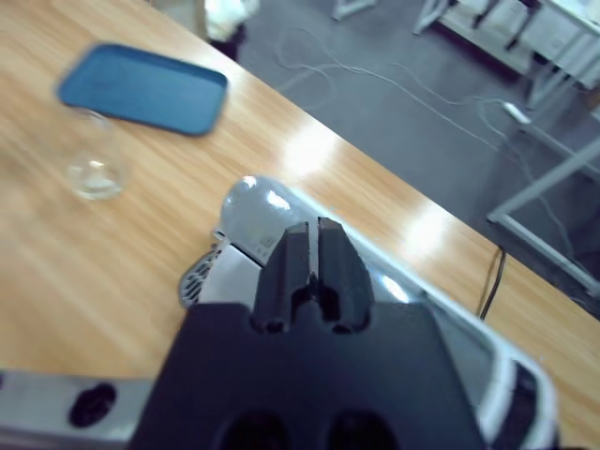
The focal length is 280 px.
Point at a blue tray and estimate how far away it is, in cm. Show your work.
Pixel: (122, 82)
Edge pixels: (72, 69), (220, 108)
Span in pixels = sqrt((220 - 72)^2 + (108 - 69)^2) = 153 px
Actual span: about 24.0 cm
Depth = focal length * actual span / span in pixels = 280 * 24.0 / 153 = 43.9 cm
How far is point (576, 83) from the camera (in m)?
2.884
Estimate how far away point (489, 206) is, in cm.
174.3
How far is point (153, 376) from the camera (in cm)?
29.0
